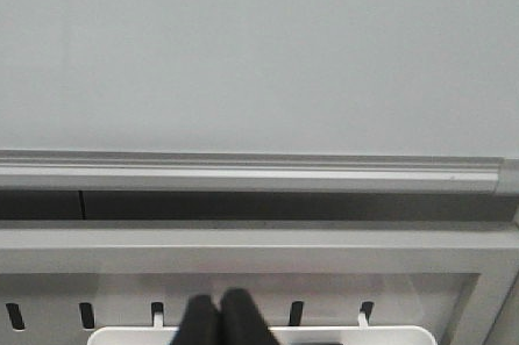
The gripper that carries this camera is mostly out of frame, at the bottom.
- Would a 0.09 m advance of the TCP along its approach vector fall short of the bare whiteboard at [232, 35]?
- yes
